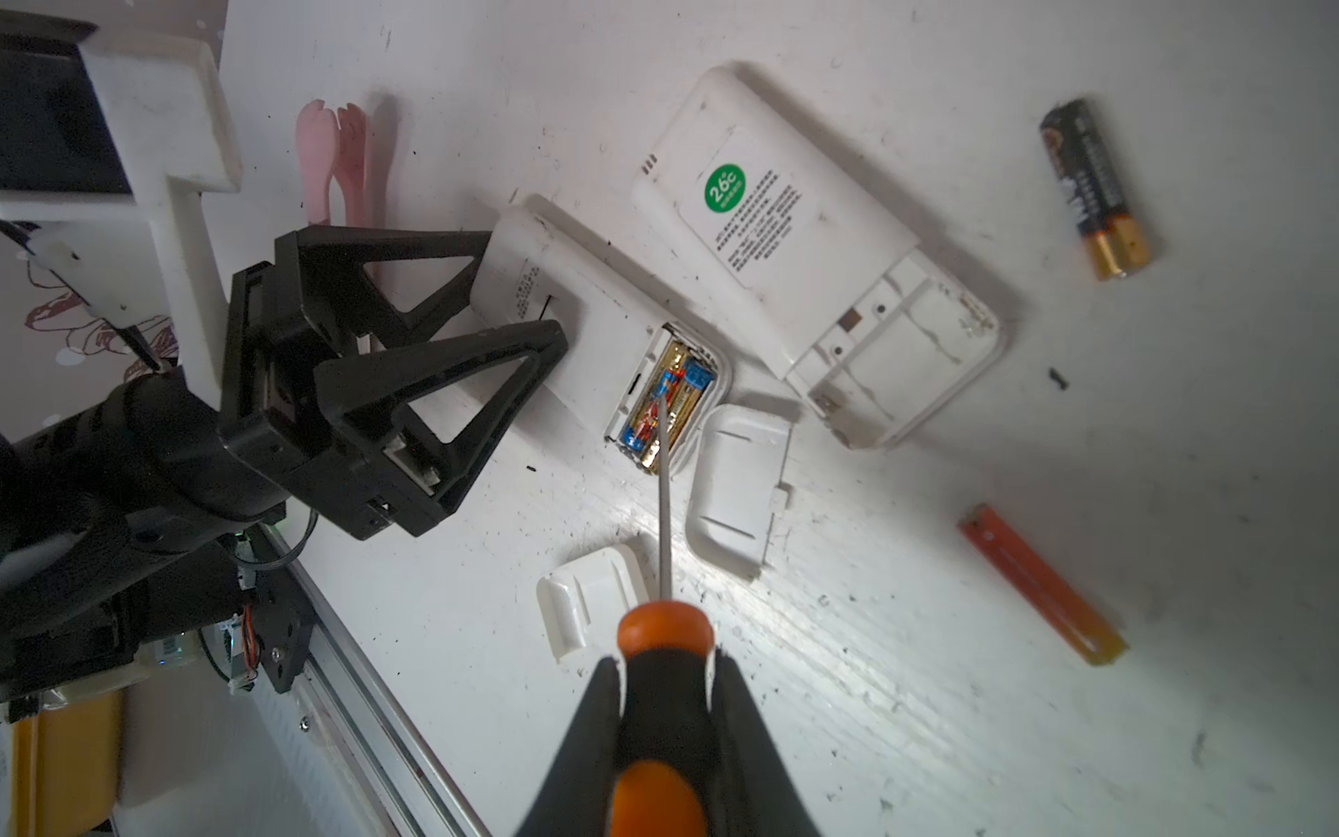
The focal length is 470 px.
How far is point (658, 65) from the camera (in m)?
0.189
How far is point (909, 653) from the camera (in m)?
0.144
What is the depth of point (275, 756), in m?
0.361
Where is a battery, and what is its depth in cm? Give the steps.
Pixel: (1081, 161)
Endpoints: (1058, 106), (1127, 275)
Apparent span = sqrt((1127 - 1058)**2 + (275 - 106)**2) = 183 px
True span ~ 4.3 cm
Distance from the camera = focal length * true span / apparent span = 470 * 4.3 / 183 = 11.0 cm
